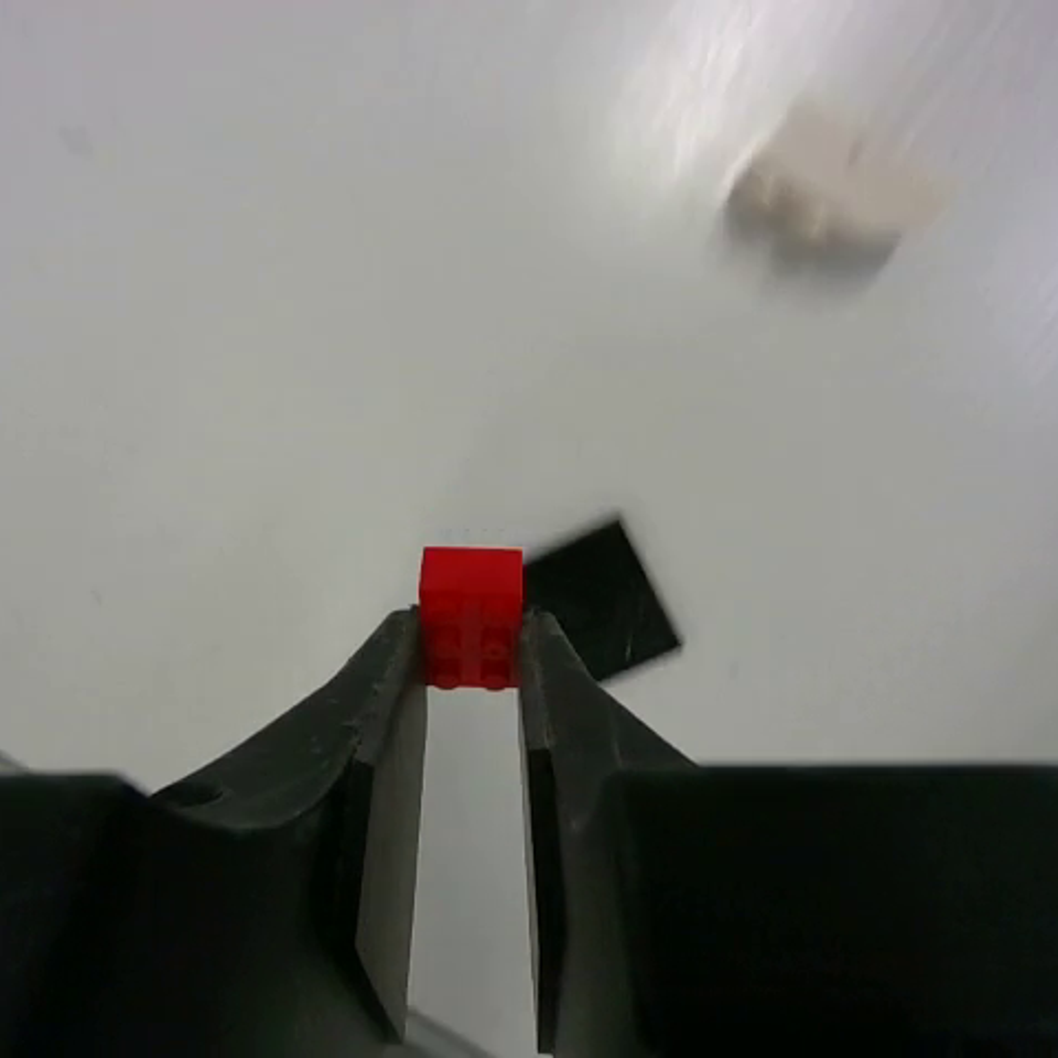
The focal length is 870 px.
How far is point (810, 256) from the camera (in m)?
0.250
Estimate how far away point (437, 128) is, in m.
0.253
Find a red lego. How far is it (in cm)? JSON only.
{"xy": [470, 616], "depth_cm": 13.5}
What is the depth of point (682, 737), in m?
0.283
